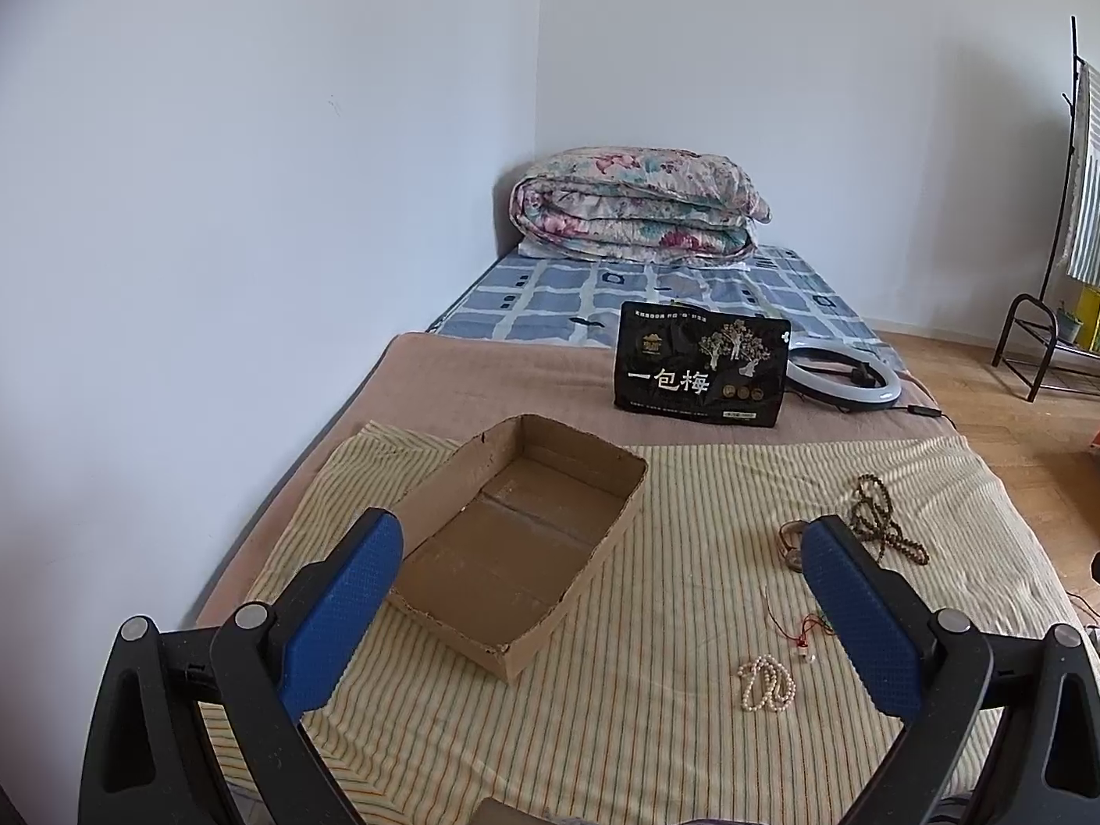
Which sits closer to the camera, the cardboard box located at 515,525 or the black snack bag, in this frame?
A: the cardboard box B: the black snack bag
A
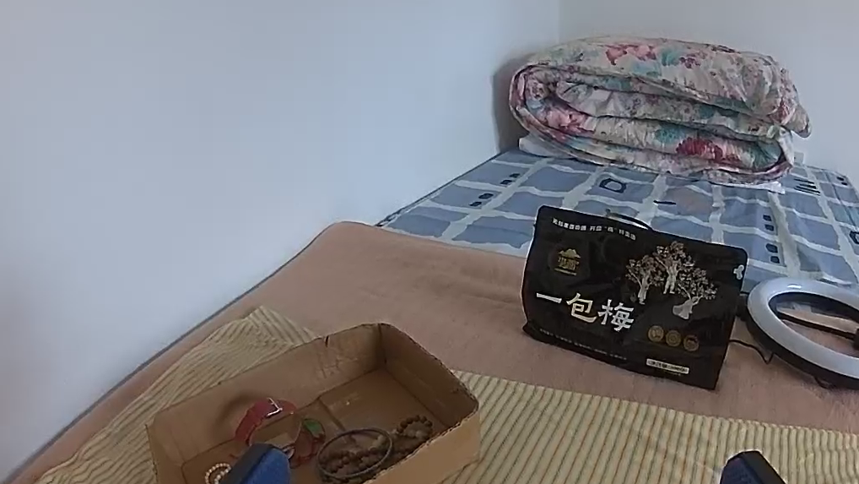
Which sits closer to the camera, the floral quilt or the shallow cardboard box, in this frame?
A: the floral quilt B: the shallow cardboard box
B
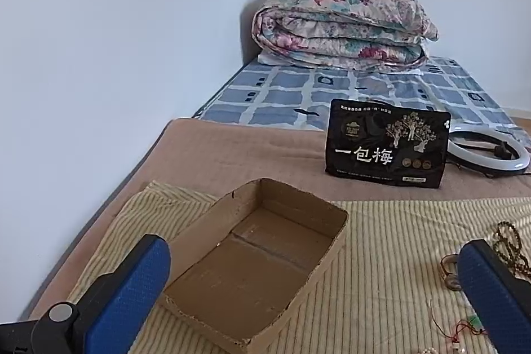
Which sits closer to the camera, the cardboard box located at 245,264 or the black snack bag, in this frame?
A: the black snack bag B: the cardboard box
B
